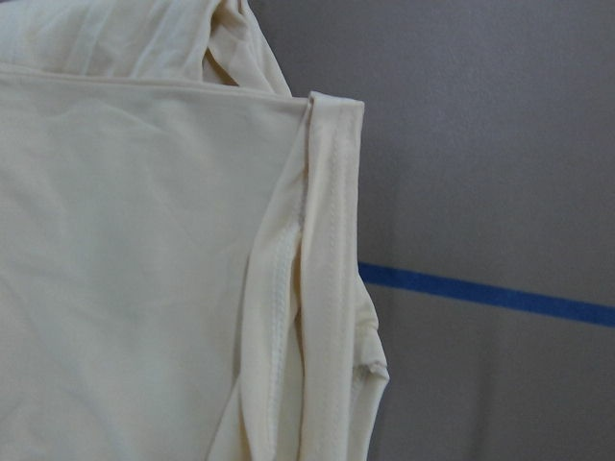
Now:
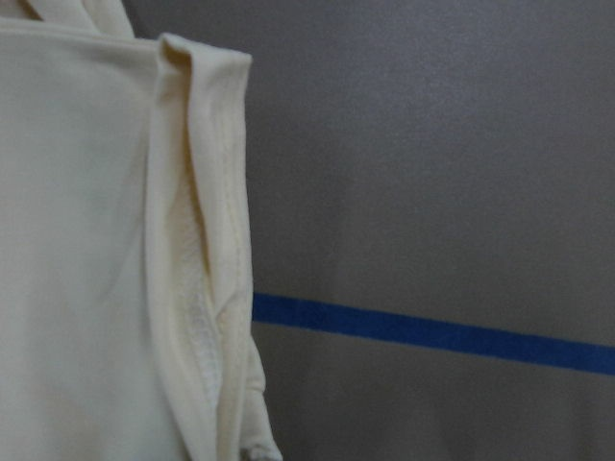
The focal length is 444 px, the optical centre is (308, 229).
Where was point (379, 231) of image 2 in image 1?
[452, 224]
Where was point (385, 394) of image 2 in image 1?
[458, 335]
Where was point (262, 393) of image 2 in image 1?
[377, 330]
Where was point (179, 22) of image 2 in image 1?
[318, 87]
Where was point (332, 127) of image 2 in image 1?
[419, 155]
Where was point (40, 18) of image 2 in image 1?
[237, 86]
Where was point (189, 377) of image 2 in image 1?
[335, 312]
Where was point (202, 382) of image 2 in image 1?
[343, 315]
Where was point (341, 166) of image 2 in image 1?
[426, 180]
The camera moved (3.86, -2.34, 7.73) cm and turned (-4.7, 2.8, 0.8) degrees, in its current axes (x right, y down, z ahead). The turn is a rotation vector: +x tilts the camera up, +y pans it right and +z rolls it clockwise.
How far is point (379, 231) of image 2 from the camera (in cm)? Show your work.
In image 1: (452, 224)
Lens distortion: small
Without the rotation = (452, 224) rotated by (4.7, -2.8, -0.8) degrees = (429, 186)
Shift in x = 429 - 379 = 50 px
Pixels from centre = 429 - 308 = 121 px
Depth = (focal length · move right - pixels from centre · move ahead) / shift = (444 · 3.86 - 121 · 7.73) / 50 = (1713.84 - 935.33) / 50 = 778.51 / 50 = 15.6 cm
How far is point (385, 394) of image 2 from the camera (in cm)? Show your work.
In image 1: (458, 335)
Lens distortion: small
Without the rotation = (458, 335) rotated by (4.7, -2.8, -0.8) degrees = (433, 294)
Shift in y = 294 - 394 = -100 px
Pixels from centre = 294 - 229 = 65 px
Depth = (focal length · move down - pixels from centre · move ahead) / shift = (444 · (-2.34) - 65 · 7.73) / (-100) = (-1038.96 - 502.45) / (-100) = -1541.41 / (-100) = 15.4 cm
